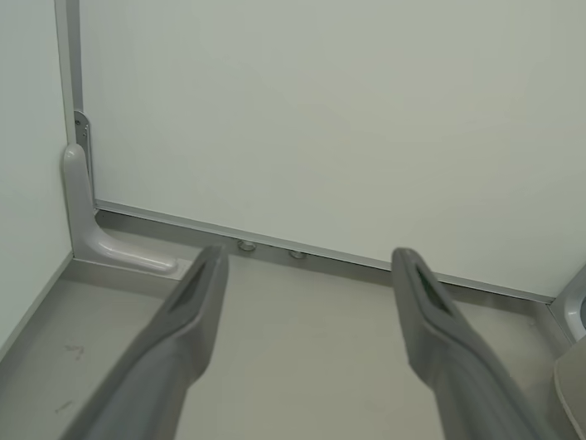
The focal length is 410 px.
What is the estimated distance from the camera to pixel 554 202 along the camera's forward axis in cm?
69.2

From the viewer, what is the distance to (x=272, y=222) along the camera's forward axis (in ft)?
2.398

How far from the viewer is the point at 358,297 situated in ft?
2.611

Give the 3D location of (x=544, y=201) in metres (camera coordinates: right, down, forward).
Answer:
(0.440, -0.033, 0.691)

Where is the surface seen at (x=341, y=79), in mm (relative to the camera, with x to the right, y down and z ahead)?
(69, -201, 582)

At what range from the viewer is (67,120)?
505 mm

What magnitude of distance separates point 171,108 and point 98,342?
36.5cm

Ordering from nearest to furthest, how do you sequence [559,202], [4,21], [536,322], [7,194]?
[4,21], [7,194], [559,202], [536,322]

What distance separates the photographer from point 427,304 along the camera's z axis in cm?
8.5

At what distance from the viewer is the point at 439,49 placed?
55.6 cm

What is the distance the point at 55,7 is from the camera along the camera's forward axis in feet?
1.391

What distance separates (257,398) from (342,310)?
9.79 inches

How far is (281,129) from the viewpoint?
0.626m

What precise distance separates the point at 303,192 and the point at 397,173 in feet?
0.522

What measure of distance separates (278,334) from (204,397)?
0.167m

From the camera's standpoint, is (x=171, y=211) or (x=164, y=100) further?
(x=171, y=211)

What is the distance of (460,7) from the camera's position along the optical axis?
20.64 inches

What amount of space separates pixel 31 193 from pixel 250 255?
43.4 cm

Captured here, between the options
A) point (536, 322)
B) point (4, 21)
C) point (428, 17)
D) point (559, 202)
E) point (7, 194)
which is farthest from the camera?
point (536, 322)

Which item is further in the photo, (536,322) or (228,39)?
(536,322)

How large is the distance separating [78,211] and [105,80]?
19.3 centimetres

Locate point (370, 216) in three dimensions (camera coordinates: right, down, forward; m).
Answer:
(0.140, -0.007, 0.717)
